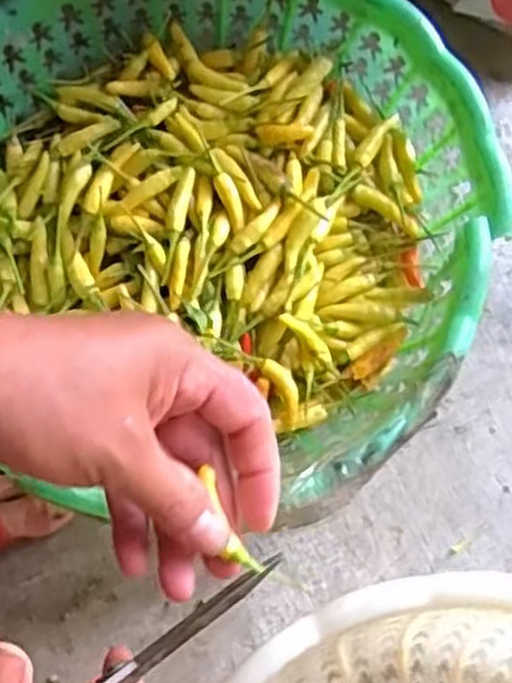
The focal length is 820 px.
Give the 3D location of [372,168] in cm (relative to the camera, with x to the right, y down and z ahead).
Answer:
(7.2, -10.8, 50.8)

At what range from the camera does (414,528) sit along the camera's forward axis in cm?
52.5

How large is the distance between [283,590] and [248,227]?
22.5 centimetres

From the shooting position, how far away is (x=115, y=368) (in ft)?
0.887

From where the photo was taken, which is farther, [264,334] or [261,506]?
[264,334]

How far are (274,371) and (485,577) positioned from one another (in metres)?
0.157

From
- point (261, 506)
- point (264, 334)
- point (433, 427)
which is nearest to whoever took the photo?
point (261, 506)

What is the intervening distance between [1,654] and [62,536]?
254 millimetres

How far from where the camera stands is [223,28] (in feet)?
1.770

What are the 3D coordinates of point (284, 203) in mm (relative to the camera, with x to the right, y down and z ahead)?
(17, -83, 488)

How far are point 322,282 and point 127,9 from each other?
21.6cm

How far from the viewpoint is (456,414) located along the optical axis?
0.545 metres

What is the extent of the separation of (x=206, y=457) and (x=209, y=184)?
0.746 feet

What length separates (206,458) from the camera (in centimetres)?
31.8

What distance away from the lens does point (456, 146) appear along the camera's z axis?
497 mm

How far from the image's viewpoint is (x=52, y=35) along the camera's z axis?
0.503m

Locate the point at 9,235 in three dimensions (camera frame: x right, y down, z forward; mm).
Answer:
(-154, -66, 500)

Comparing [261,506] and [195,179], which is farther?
[195,179]

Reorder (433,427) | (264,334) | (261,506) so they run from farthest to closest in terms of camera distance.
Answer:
(433,427)
(264,334)
(261,506)

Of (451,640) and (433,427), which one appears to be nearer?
(451,640)

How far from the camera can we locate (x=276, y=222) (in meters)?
0.486

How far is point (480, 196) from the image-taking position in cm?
47.2

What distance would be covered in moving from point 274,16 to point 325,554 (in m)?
0.345
